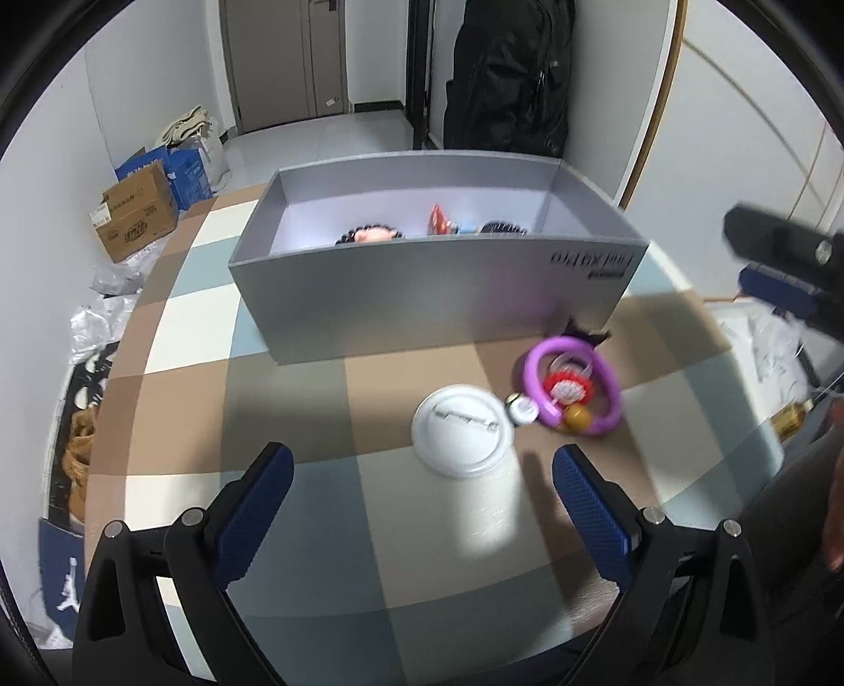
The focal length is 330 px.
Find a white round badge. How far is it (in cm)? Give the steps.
Position in the image: (462, 431)
Opposite edges: (420, 404), (502, 459)
Size in pixels = √((502 − 420)² + (459 − 404)²) = 99 px
Real size ≈ 4.2 cm
Distance = focal length × real size / size in pixels = 330 × 4.2 / 99 = 14.0 cm
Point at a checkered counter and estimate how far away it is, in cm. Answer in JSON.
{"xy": [295, 412], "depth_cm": 13.6}
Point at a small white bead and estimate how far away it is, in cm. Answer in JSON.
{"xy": [524, 410], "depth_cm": 12.9}
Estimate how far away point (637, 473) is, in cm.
12.1
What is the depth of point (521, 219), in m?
0.208
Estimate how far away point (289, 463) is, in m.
0.102
